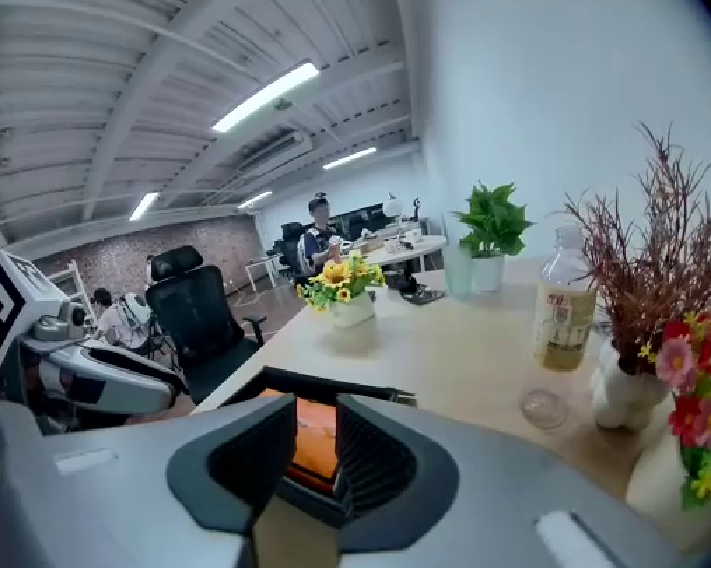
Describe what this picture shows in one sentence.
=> A wide-angle view from a robot gripper shows a light wooden table with potted plants, flowers and a bottle, in an office with people and chairs in the background.
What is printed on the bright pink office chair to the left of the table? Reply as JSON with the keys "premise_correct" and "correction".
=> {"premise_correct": false, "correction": "The office chair to the left of the table is black, not bright pink."}
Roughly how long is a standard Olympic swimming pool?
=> 50 metres
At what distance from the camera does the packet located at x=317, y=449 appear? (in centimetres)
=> 15.6 cm
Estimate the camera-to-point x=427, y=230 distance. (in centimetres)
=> 467.4 cm
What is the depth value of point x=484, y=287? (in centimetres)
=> 56.8 cm
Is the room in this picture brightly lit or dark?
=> Brightly lit
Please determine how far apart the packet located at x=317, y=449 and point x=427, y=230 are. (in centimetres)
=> 500.2 cm
